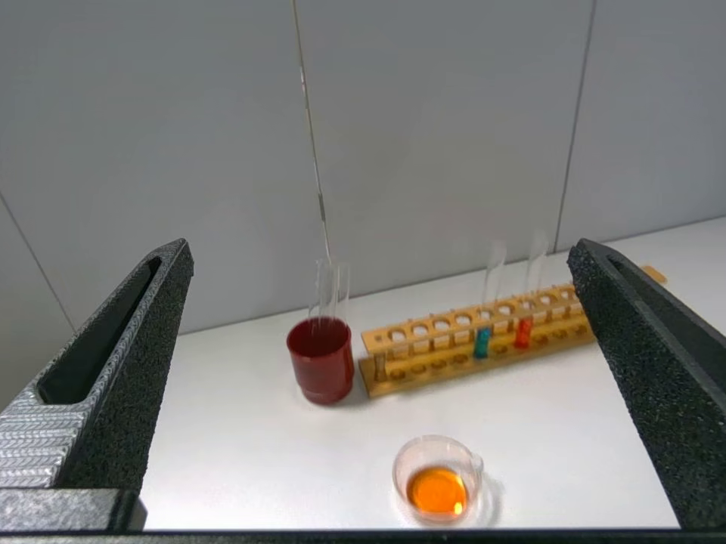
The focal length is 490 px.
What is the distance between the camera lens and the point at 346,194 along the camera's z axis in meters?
0.707

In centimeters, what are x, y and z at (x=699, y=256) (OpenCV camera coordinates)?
(54.6, -2.5, 80.8)

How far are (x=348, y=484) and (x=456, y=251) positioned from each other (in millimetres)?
417

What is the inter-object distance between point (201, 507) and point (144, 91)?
1.596ft

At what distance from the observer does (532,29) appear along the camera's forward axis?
638 mm

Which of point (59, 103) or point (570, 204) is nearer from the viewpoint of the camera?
point (59, 103)

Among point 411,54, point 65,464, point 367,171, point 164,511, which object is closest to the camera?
point 65,464

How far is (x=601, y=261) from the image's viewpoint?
0.113 meters

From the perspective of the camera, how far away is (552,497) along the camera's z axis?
507 millimetres

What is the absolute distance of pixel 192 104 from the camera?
0.594 metres

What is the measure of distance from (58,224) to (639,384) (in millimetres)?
718

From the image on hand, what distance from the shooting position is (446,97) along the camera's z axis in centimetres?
66.2

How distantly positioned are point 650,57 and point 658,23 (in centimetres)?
4.3

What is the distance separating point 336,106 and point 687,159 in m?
0.595

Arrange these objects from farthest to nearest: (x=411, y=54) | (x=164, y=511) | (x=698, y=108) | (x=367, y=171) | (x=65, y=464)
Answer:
(x=698, y=108), (x=367, y=171), (x=411, y=54), (x=164, y=511), (x=65, y=464)

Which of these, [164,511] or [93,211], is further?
[93,211]

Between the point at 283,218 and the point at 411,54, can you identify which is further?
the point at 283,218

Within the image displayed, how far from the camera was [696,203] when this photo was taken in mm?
870

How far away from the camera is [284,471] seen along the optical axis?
556 mm

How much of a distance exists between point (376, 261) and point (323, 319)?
186 millimetres

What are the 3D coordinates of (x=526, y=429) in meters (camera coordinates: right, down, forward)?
(0.190, 0.183, 0.575)

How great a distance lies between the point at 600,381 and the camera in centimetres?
62.2

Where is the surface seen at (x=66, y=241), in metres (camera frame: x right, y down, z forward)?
(-0.408, -0.042, 0.652)
